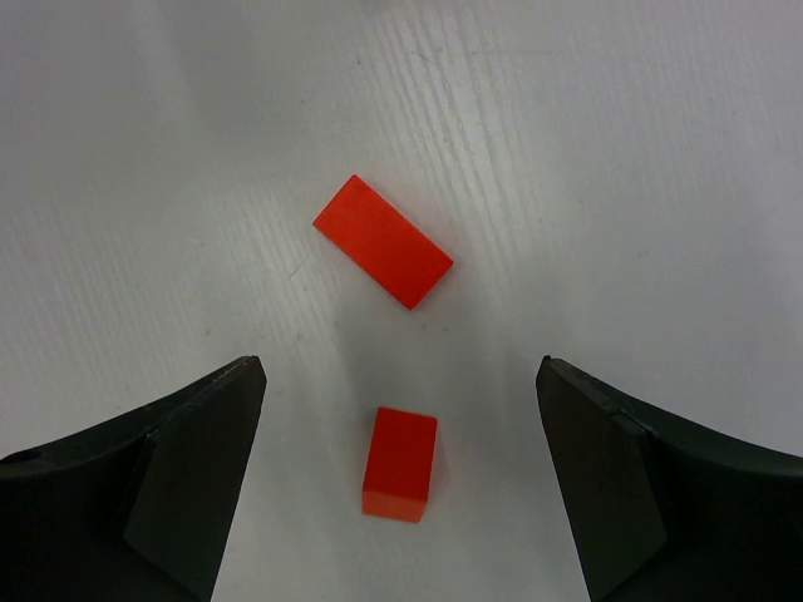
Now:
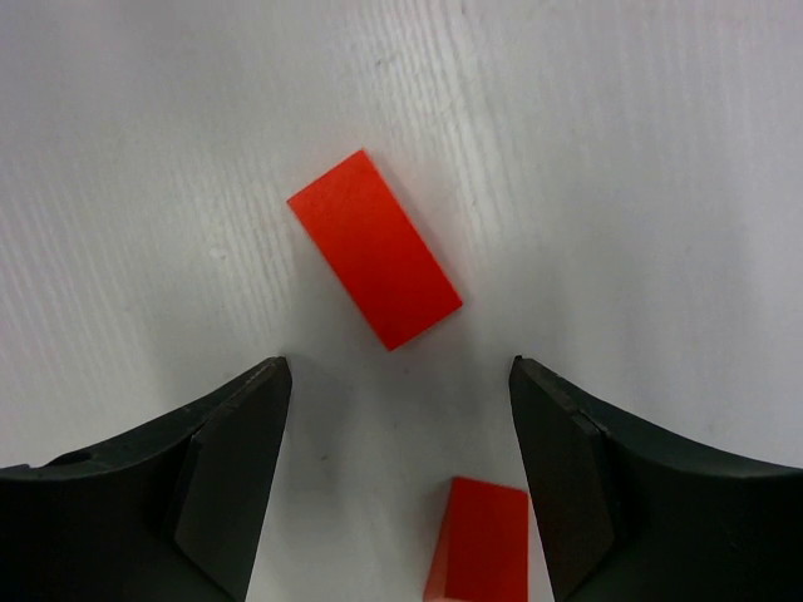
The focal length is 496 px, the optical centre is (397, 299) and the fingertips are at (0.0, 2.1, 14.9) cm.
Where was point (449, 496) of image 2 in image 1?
[376, 421]
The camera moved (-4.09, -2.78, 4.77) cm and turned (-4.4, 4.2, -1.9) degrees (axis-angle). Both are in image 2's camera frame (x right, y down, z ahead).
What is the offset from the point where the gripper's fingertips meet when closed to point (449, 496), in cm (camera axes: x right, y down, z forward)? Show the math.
Match in image 1: (376, 421)
Lens distortion: small
Corrected for the turn = (376, 421) rotated by (4.4, -4.2, 1.9) degrees = (337, 381)
Shift in y = 381 - 496 = -115 px
Pixels from centre = 381 - 299 = 82 px
Depth = (focal length * move down - pixels from centre * move ahead) / shift = (496 * (-2.78) - 82 * 4.77) / (-115) = (-1378.88 - 391.14) / (-115) = -1770.02 / (-115) = 15.4 cm
Right of the camera = (x - centre x) * depth / focal length = (449 - 397) * 15.4 / 496 = 1.6 cm
Down from the camera = (y - centre y) * depth / focal length = (496 - 299) * 15.4 / 496 = 6.1 cm
Offset = (right, down, depth) - fingertips = (1.6, 6.1, 15.4) - (0.0, 2.1, 14.9) = (1.6, 4.0, 0.5) cm
Would closing now pinch that exact spot? no
